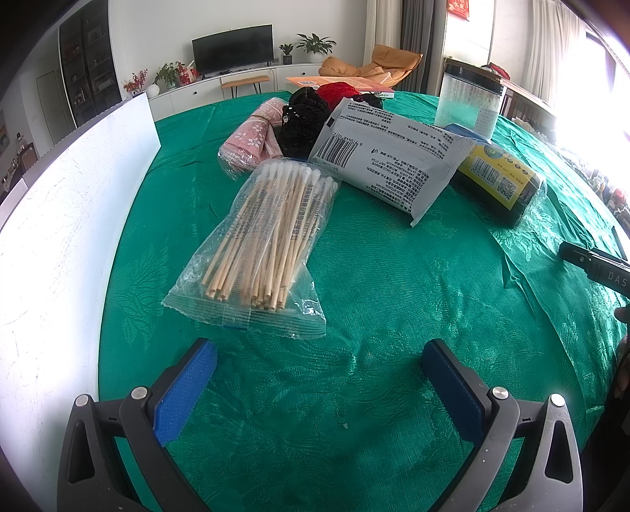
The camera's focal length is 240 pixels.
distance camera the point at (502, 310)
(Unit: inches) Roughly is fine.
5 in
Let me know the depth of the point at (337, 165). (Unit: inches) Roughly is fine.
7 in
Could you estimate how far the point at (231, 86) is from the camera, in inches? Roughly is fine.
70 in
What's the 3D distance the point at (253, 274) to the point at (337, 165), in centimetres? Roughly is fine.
12 cm
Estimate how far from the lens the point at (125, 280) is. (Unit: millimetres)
136 mm
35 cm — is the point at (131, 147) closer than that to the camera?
yes
